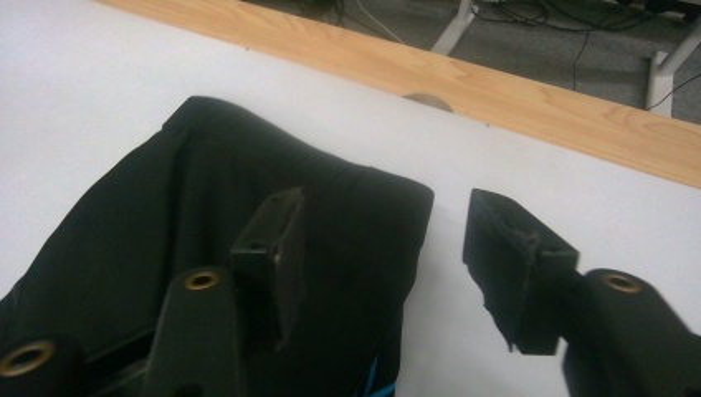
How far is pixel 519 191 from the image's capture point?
21.9 cm

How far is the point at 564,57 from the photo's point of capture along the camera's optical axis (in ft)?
4.58

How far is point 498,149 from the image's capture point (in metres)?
0.24

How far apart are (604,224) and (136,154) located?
270 millimetres

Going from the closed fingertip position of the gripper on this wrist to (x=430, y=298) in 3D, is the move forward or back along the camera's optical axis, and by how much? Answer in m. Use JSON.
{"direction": "forward", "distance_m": 0.066}

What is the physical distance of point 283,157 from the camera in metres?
0.19

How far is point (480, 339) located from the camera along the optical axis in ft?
0.55

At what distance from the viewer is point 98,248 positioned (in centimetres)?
17.7

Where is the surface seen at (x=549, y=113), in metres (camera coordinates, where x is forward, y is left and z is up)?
(0.291, -0.163, 0.069)

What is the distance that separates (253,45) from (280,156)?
203 mm

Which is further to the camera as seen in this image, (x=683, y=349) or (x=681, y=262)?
(x=681, y=262)

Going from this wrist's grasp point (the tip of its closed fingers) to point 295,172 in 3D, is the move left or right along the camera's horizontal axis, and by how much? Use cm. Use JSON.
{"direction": "left", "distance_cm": 3.7}

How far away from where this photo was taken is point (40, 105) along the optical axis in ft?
0.84

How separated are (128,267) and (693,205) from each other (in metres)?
0.32

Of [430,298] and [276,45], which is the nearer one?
[430,298]

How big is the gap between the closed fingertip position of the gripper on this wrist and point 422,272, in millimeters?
86

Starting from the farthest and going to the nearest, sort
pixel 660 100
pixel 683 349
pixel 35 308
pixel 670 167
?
pixel 660 100 → pixel 670 167 → pixel 35 308 → pixel 683 349

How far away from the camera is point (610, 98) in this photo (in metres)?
1.26

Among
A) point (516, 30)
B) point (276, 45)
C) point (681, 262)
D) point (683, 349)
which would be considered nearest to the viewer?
point (683, 349)

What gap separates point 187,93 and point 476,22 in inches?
61.58

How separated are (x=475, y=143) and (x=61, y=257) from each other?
0.24 meters

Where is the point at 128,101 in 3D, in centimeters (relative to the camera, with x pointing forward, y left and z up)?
(25.8, 16.1, 7.0)

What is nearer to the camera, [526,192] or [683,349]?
[683,349]

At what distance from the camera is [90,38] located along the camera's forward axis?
1.002ft

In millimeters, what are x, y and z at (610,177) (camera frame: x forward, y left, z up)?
(227, -166, 13)

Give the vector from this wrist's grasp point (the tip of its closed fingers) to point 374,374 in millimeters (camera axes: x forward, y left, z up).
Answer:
(34, -1, -66)

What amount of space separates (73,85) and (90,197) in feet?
0.44
